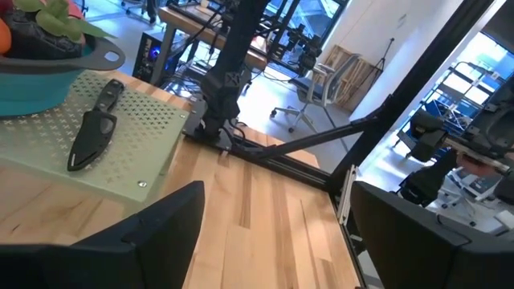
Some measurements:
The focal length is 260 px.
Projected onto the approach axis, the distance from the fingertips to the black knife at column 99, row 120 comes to 0.19 metres.
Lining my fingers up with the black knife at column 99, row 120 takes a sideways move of 0.19 metres to the left.
